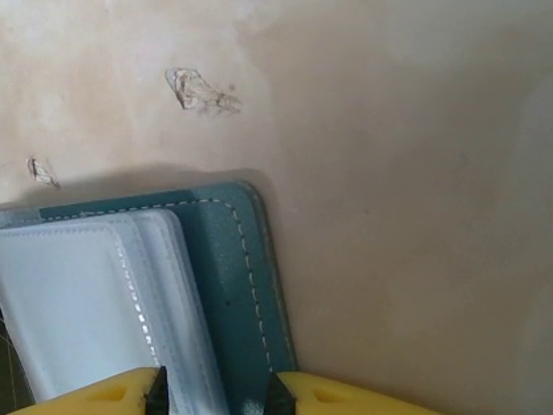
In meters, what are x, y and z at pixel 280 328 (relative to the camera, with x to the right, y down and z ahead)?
(0.000, 0.021, 0.090)

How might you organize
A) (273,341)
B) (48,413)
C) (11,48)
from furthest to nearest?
(11,48) > (273,341) > (48,413)

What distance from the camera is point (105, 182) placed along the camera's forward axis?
108 millimetres

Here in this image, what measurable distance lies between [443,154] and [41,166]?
9.0 centimetres

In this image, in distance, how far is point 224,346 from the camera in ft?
0.303

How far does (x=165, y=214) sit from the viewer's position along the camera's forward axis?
0.088 metres

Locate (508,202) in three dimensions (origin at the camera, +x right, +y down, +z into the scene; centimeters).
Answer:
(2.9, -0.1, 6.9)

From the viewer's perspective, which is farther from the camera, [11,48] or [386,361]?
[11,48]

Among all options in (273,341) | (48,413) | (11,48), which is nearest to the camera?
(48,413)

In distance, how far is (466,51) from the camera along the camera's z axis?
6.7cm

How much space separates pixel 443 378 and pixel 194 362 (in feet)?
0.133

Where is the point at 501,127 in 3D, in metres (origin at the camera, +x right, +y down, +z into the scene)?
(0.028, -0.010, 0.068)

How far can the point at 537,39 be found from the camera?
6.3cm

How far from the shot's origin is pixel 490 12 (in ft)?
0.213

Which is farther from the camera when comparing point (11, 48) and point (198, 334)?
point (11, 48)

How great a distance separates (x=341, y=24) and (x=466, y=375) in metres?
0.053

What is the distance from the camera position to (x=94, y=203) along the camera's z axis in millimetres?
110

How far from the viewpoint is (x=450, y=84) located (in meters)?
0.069

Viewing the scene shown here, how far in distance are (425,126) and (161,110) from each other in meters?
0.048

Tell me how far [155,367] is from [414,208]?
0.162 ft

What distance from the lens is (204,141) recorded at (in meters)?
0.092
